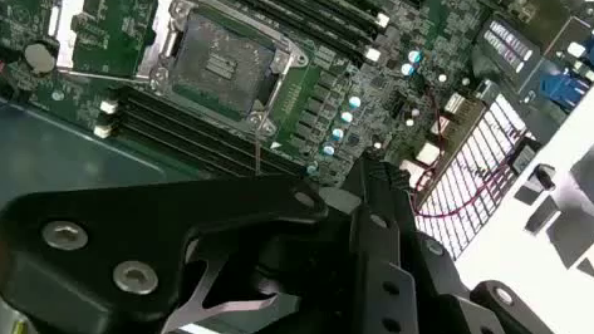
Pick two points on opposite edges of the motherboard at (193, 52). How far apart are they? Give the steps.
Real size ≈ 31.6 cm
Edge pixels: (5, 52), (471, 52)
Size in pixels = 471 - 5 = 466 px
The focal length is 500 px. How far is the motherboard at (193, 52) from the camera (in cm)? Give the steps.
Depth = focal length * real size / size in pixels = 500 * 31.6 / 466 = 33.9 cm
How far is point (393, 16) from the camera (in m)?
0.317
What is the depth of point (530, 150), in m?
0.213
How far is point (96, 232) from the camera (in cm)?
7.7
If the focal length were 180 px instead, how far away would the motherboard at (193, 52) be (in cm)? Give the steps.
Depth = focal length * real size / size in pixels = 180 * 31.6 / 466 = 12.2 cm
